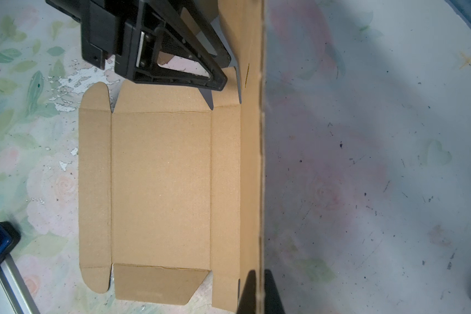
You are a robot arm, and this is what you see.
How far would the fingers have to move in a straight line to touch the box @ (171, 157)? Give it in millimeters. Digits only.

203

